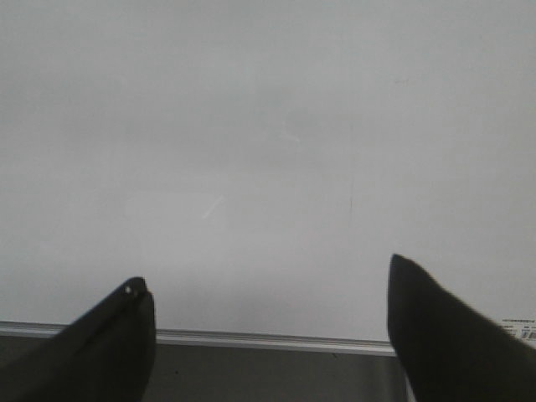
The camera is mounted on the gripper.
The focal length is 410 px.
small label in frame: 1
